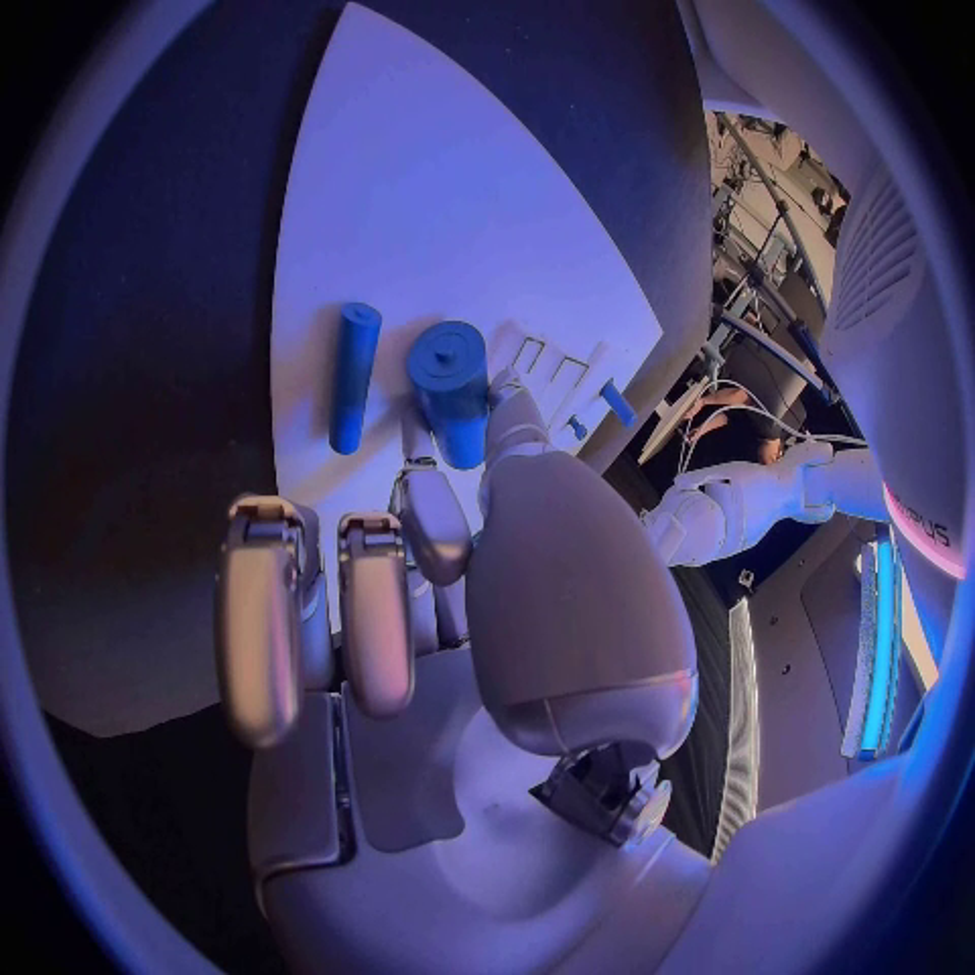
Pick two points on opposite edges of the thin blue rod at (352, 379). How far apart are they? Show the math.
True span ≈ 5.0 cm
Opposite edges: (343, 454), (362, 303)
Span in the image = √((362 - 343)² + (454 - 303)²) = 152 px
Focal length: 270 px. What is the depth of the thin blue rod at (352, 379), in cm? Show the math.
Depth = focal length · true span / span in the image = 270 · 5.0 / 152 = 8.9 cm
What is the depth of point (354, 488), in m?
0.15
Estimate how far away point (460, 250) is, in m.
0.09
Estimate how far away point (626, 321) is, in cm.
21.6
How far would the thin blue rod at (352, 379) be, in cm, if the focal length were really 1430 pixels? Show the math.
Depth = focal length · true span / span in the image = 1430 · 5.0 / 152 = 47.0 cm
